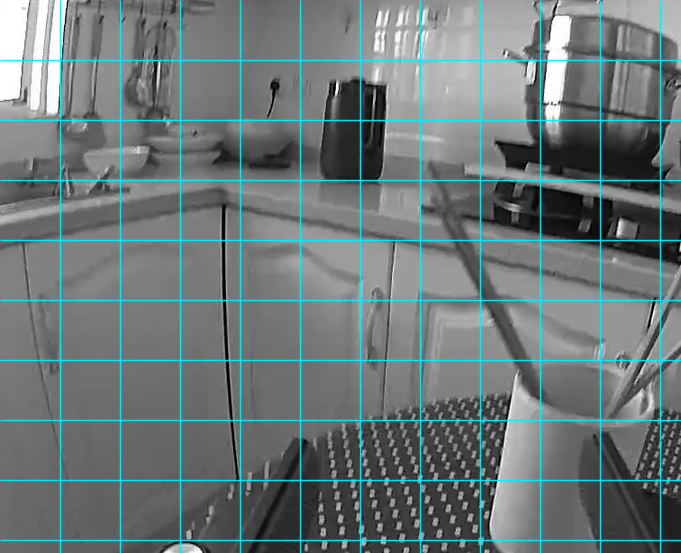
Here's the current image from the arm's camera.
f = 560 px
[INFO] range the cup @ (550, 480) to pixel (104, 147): 1470 millimeters
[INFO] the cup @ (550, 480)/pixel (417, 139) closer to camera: The cup @ (550, 480)
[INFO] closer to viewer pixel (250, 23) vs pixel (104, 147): Pixel (104, 147)
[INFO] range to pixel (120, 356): 966 millimeters
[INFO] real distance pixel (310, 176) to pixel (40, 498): 900 millimeters
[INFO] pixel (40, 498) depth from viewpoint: 849 millimeters
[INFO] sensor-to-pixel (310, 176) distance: 1284 millimeters
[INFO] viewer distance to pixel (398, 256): 874 millimeters
